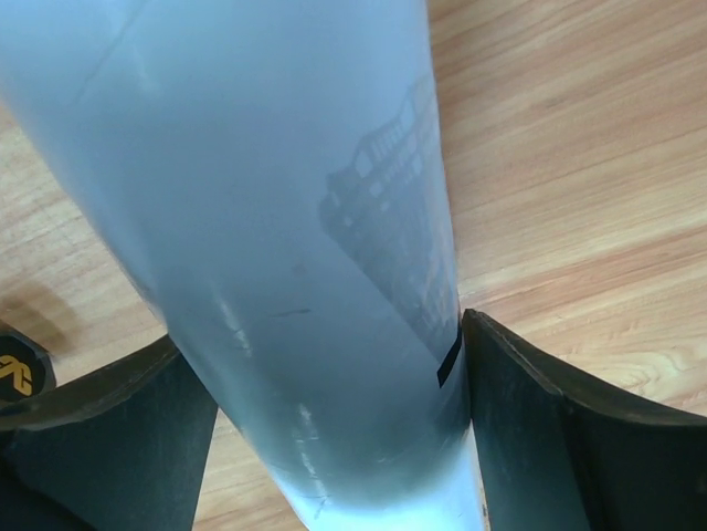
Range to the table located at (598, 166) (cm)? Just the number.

14.1

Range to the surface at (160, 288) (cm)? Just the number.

8.7

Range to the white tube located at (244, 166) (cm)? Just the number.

7.2

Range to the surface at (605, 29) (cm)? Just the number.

11.6

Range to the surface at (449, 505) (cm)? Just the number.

14.0

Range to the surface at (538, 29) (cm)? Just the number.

11.4

